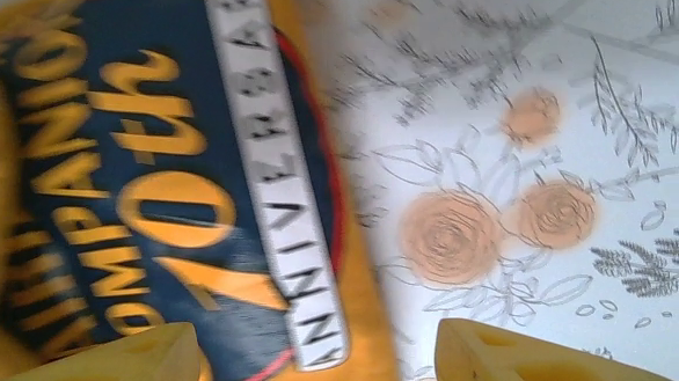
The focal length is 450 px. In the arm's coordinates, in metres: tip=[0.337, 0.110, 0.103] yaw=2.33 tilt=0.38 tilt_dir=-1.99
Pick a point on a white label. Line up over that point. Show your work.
White label: at (283, 198)
Where the gripper would land: (342, 258)
Gap right in the picture ≈ -0.018 m
Gap up in the picture ≈ 0.021 m
Picture right, in the arm's axes = (cos(yaw), sin(yaw)) = (cos(2.33), sin(2.33)) = (-0.688, 0.725)
Picture up, in the arm's axes = (-sin(yaw), cos(yaw)) = (-0.725, -0.688)
Move = gap right * picture right + gap up * picture up = -0.018 * (-0.688, 0.725) + 0.021 * (-0.725, -0.688) = (-0.003, -0.027) m
Target = tip + move = (0.337, 0.110) + (-0.003, -0.027) = (0.334, 0.083) m
Distance to move = sqrt((-0.003)^2 + (-0.027)^2) = 0.027 m
Already lined up (within 0.02 m)? 0.027 >= 0.02, so no
